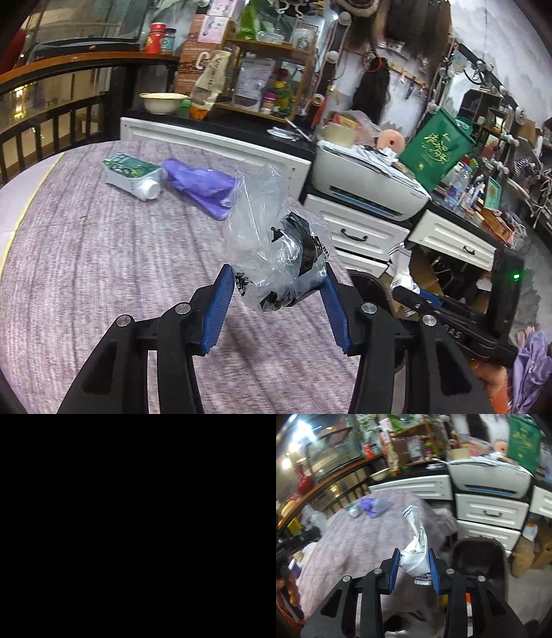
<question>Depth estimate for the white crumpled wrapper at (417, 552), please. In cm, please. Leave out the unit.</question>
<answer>10.6</answer>
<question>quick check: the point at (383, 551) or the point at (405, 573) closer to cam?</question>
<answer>point at (405, 573)</answer>
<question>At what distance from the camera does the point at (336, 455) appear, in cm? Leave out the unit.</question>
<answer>84.3</answer>
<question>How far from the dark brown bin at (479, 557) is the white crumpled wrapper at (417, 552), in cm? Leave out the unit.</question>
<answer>40.8</answer>
